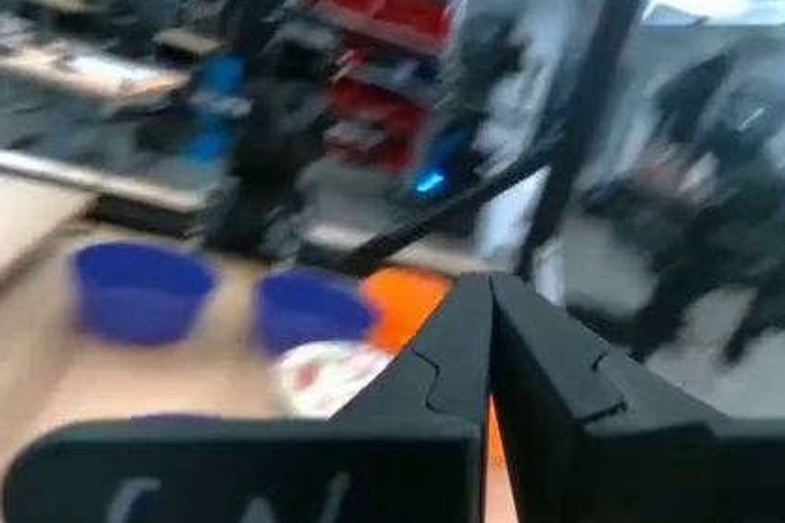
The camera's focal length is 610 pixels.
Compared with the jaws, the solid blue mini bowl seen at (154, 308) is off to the left.
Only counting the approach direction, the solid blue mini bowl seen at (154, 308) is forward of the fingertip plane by 32.1 centimetres.
